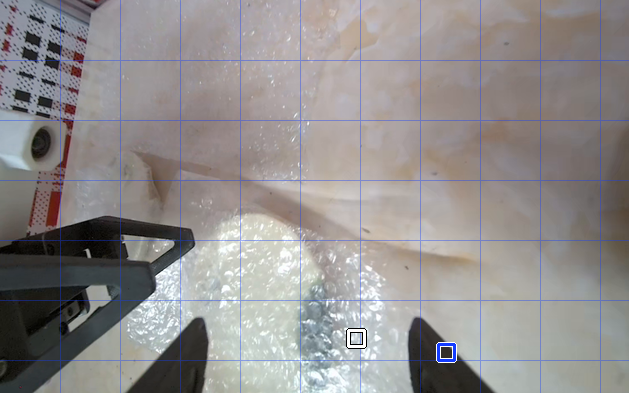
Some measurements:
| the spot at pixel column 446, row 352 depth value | 3.2 inches |
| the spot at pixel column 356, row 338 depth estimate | 7.8 inches |
